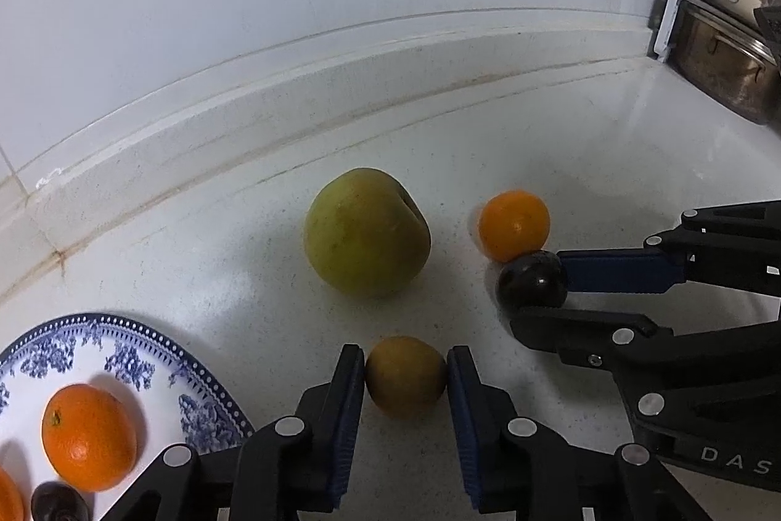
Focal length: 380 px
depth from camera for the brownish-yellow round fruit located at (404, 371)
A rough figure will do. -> 0.11 metres
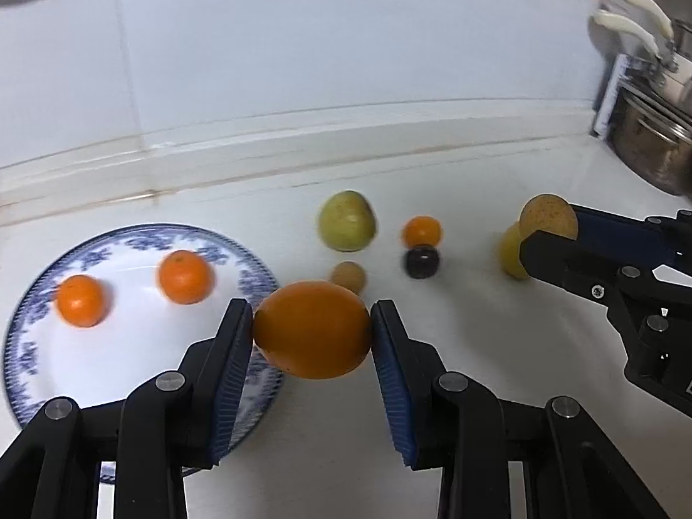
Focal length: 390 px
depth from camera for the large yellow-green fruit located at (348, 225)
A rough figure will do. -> 0.30 metres
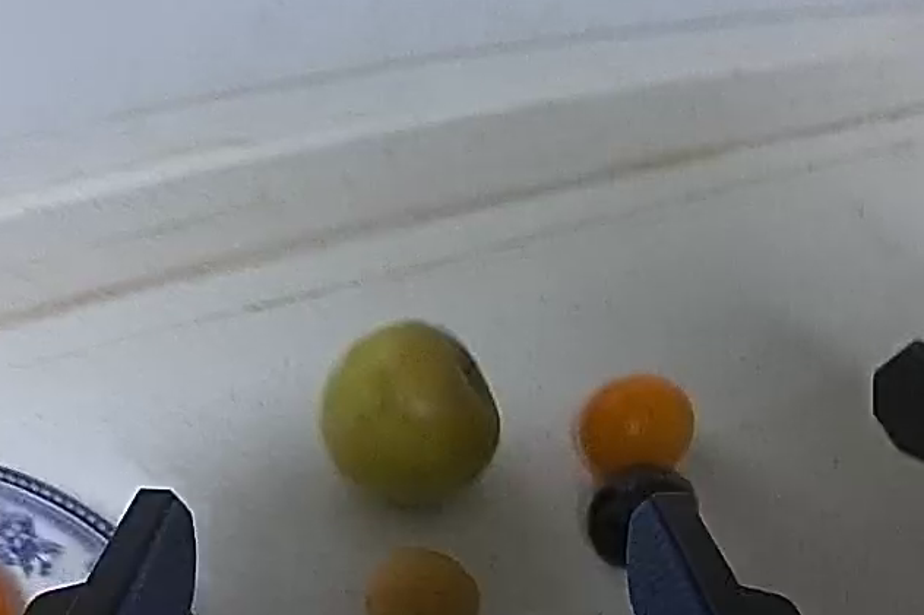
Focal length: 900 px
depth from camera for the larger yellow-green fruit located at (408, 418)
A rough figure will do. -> 0.22 metres
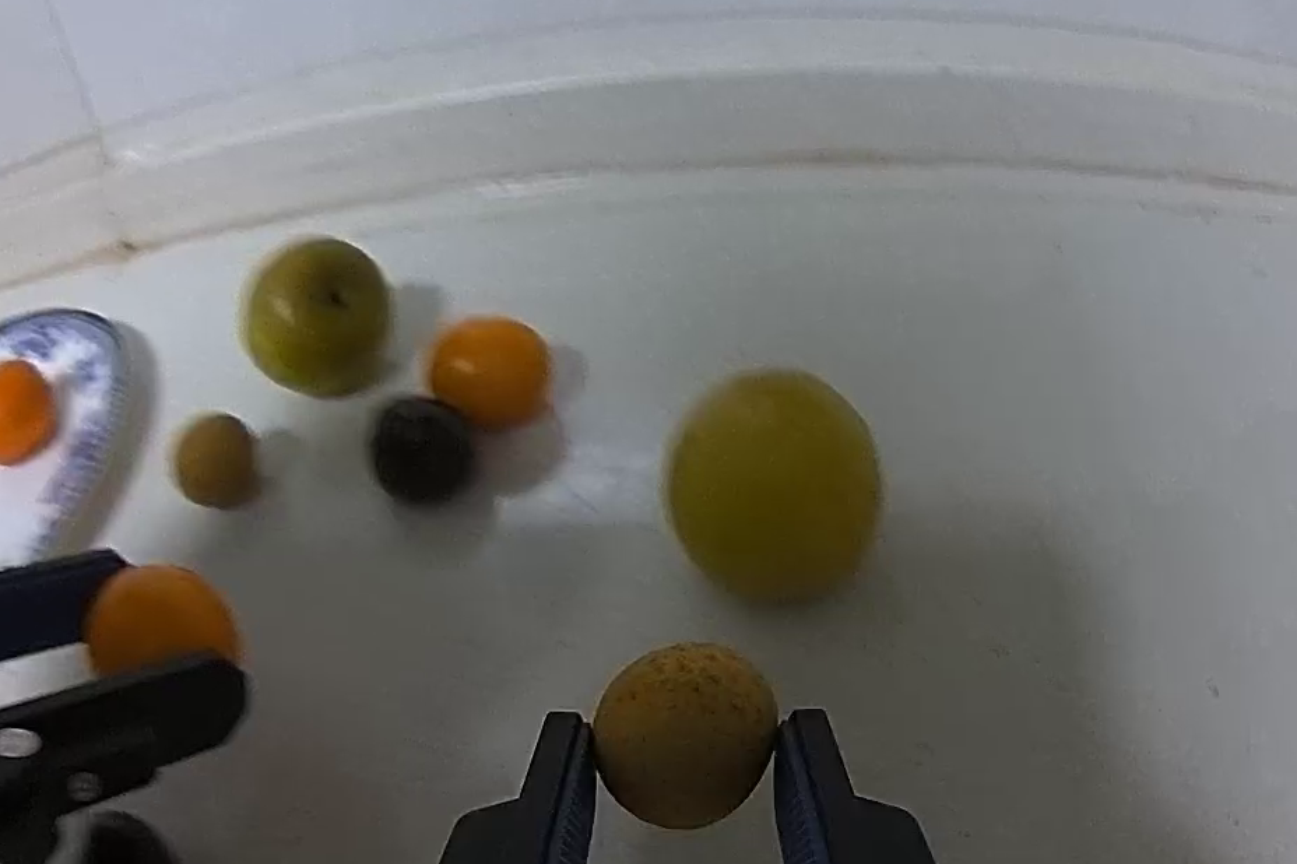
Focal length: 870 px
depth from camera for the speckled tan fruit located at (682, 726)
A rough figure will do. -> 0.11 metres
